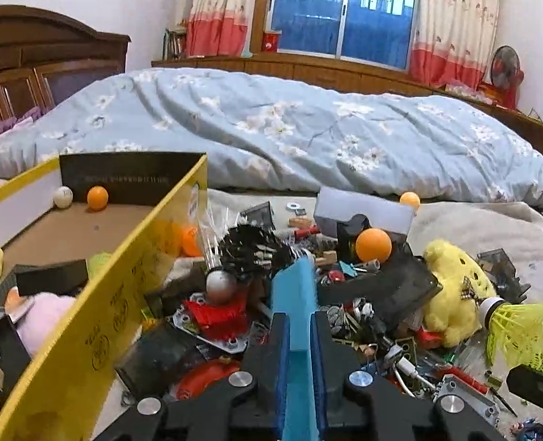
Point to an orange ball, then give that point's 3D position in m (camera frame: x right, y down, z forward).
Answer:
[98,198], at (-0.299, -0.043, 0.453)

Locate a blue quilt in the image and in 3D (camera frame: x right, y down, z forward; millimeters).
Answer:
(291,130), at (42, -199, 637)

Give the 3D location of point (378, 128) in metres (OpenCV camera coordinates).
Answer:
(0.244, -0.217, 0.641)

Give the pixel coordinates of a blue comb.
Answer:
(297, 305)

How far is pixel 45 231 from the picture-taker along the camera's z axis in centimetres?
38.6

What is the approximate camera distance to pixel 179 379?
190 mm

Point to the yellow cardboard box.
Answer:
(62, 369)

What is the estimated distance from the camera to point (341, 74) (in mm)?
2076

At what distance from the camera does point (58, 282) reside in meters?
0.215

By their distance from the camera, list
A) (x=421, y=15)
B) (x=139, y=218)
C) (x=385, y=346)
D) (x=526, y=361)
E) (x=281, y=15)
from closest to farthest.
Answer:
(x=526, y=361), (x=385, y=346), (x=139, y=218), (x=421, y=15), (x=281, y=15)

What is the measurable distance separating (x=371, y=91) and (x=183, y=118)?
1884 mm

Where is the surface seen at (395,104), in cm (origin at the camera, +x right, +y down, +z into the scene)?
(34.9, -34.3, 76.3)

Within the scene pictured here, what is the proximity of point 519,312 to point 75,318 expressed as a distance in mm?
271

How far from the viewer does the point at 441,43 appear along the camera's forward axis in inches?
80.30

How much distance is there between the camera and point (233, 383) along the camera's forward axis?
71 mm

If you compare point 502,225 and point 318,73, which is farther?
point 318,73

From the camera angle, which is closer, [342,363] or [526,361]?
[342,363]

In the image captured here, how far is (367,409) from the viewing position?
61 millimetres

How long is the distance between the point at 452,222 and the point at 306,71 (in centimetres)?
198.3

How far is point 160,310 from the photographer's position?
0.244 m

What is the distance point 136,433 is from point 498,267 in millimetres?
407
